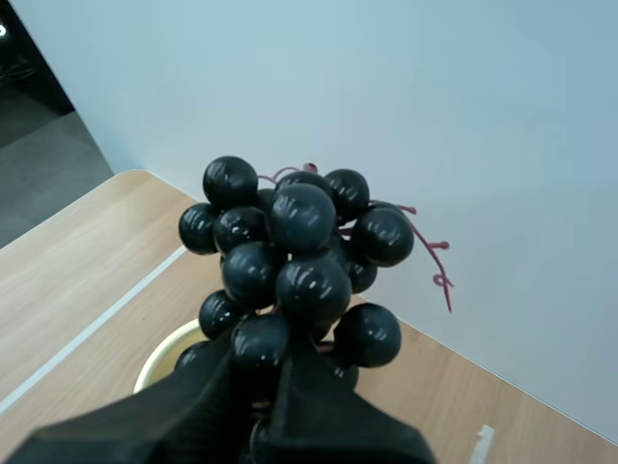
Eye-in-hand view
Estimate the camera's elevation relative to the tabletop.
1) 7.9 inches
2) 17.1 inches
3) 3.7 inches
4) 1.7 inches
2

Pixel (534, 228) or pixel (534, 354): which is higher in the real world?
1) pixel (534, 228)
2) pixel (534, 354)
1

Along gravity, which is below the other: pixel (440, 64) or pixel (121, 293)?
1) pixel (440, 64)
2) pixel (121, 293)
2

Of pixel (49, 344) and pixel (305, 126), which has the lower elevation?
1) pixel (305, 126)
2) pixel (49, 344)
2

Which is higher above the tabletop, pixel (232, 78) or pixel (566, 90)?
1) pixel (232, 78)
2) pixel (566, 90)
2

